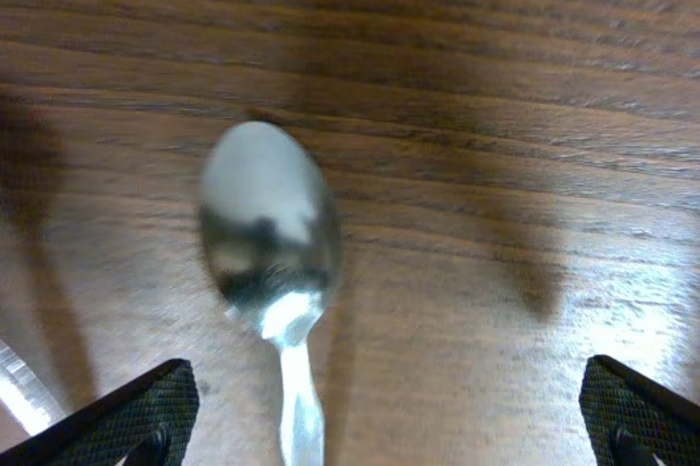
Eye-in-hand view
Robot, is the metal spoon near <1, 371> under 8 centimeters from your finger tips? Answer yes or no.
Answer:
no
